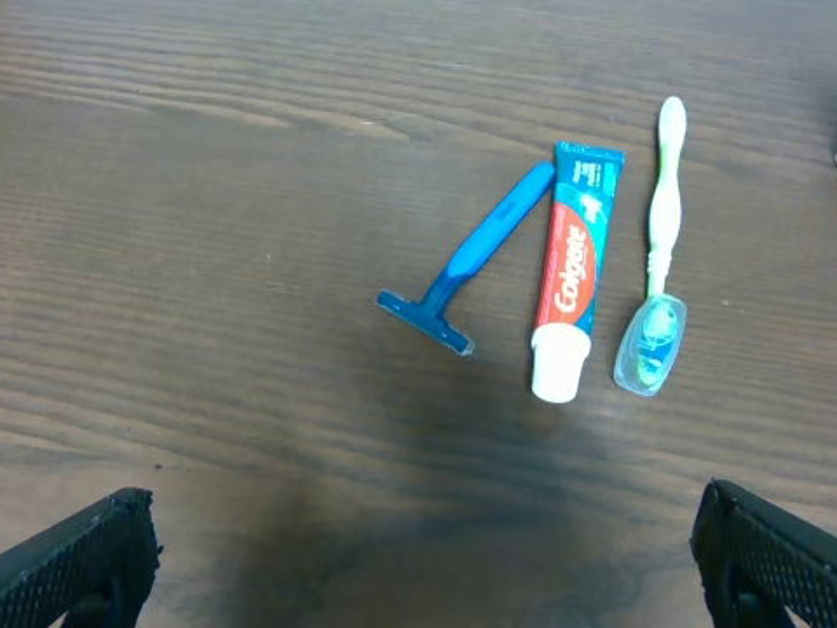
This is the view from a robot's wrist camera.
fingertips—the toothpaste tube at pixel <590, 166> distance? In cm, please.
It measures 22.1 centimeters.
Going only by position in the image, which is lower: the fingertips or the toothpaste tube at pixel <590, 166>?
In the image, the fingertips appear lower than the toothpaste tube at pixel <590, 166>.
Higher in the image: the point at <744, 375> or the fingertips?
The point at <744, 375> is higher in the image.
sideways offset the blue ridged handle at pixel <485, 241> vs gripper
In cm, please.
Looks like 3.1 centimeters right.
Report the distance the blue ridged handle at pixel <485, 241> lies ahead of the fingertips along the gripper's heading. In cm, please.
About 15.7 centimeters, forward only.
